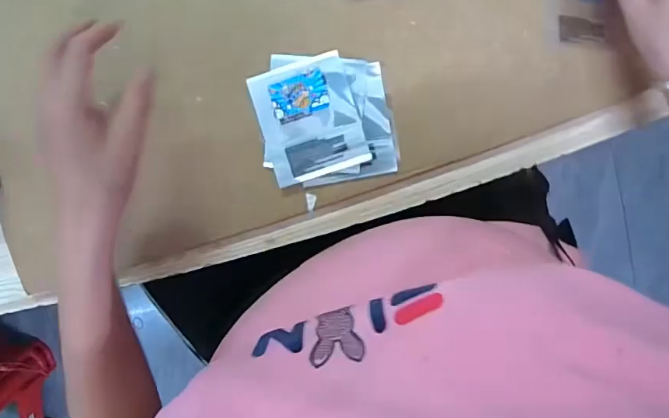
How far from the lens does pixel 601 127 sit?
36.1cm

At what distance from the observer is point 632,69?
1.134 feet

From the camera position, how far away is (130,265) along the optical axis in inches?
15.32

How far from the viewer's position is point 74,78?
0.26 meters

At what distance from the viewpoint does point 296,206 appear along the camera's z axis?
0.37 metres

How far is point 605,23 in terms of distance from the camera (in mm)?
338

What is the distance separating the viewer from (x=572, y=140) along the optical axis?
14.34 inches

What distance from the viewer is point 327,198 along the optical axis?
0.37 metres
